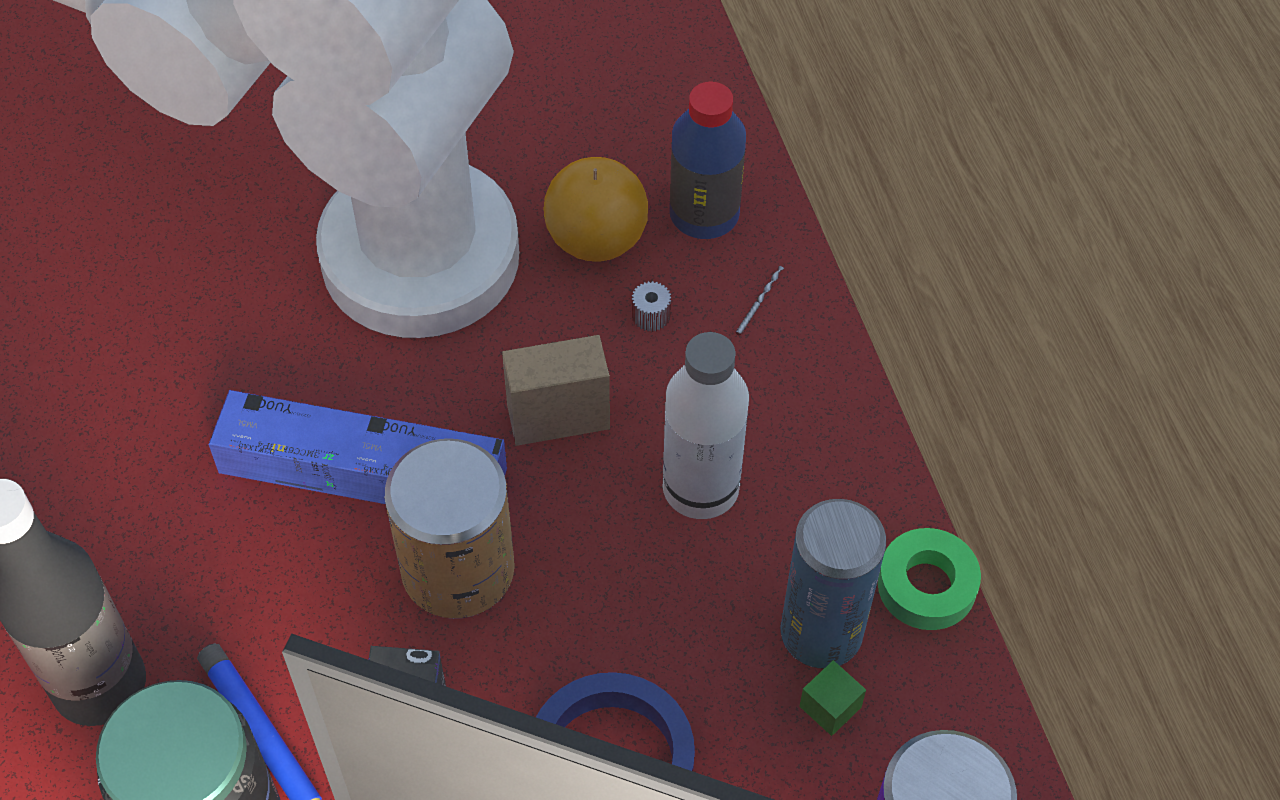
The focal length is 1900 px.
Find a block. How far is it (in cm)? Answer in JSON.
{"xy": [832, 698], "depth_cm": 116.8}
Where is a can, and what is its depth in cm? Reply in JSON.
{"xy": [831, 582], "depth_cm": 110.3}
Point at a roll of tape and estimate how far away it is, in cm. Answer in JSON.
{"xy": [938, 555], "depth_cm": 123.7}
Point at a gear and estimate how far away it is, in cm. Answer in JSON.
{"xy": [651, 306], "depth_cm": 133.0}
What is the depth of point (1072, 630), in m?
2.236
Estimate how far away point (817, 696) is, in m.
1.169
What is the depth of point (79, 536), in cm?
125.5
